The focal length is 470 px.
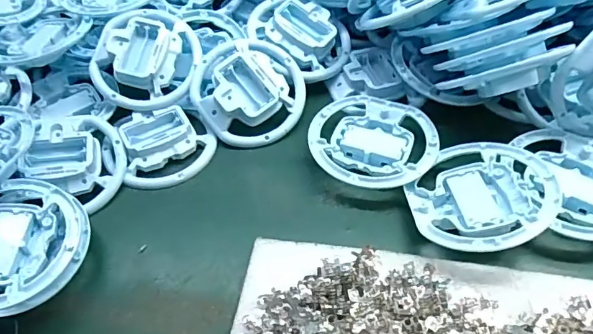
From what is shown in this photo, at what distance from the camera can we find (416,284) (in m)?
0.315

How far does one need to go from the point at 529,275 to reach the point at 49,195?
0.356m

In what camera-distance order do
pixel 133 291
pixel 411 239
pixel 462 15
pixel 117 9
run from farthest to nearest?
pixel 117 9
pixel 462 15
pixel 411 239
pixel 133 291

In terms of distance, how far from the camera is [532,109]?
0.428m

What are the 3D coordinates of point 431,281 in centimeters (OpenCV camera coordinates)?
(9.0, 7.7, 31.9)

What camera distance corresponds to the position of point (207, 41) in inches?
18.79

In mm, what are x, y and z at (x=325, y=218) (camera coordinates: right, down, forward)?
(22, 42, 378)

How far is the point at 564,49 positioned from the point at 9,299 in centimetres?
44.3

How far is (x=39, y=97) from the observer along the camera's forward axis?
0.458 meters

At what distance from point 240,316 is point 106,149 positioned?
21.3 centimetres

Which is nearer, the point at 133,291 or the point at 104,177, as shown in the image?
the point at 133,291

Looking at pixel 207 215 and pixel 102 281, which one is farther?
pixel 207 215

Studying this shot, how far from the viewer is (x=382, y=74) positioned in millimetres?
485

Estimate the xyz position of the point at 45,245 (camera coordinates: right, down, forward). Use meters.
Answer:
(-0.186, 0.058, 0.336)

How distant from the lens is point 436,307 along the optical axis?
308 millimetres

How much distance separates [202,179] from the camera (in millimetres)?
406

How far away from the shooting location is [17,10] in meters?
0.487

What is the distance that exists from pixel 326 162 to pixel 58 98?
0.927 ft

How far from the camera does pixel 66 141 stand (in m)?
0.393

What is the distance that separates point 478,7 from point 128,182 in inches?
12.78

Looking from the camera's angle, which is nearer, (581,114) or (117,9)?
(581,114)

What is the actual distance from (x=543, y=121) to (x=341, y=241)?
0.680 ft

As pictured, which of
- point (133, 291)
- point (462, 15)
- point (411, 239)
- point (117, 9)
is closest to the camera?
point (133, 291)
